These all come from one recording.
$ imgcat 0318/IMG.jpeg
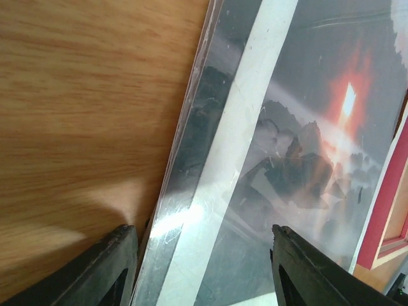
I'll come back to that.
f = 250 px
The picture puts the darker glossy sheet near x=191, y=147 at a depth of 10 centimeters.
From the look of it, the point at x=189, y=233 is 11 centimeters from the camera.
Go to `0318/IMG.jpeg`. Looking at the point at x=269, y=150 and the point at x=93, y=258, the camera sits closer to the point at x=93, y=258.
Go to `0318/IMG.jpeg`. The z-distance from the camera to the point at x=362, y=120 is 23 centimeters.
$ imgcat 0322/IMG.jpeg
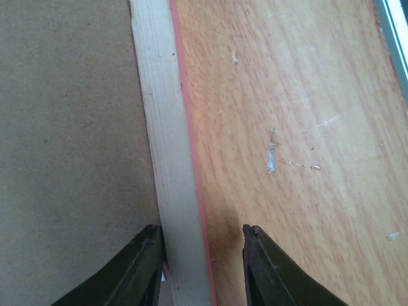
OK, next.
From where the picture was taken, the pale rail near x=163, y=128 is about 10 centimeters away.
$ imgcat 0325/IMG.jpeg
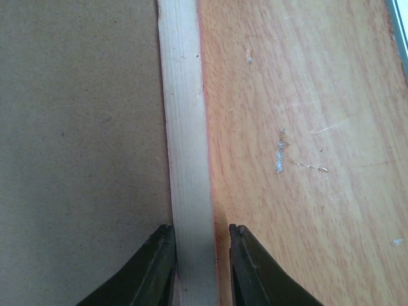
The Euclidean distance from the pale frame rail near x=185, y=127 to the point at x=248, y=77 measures 3 centimeters.
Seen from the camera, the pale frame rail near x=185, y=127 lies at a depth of 10 centimeters.
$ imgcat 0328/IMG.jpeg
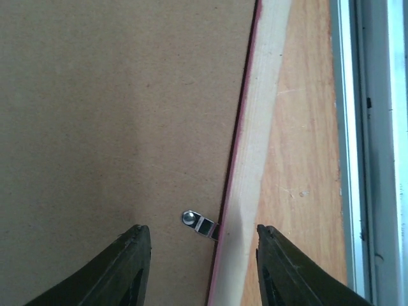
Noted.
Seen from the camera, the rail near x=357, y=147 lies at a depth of 15 centimeters.
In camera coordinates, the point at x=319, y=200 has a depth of 14 centimeters.
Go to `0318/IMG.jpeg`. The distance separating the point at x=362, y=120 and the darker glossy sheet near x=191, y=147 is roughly 20 centimeters.
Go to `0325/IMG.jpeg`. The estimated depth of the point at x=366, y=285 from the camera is 11 centimeters.
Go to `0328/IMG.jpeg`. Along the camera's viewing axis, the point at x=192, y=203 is 13 centimeters out.
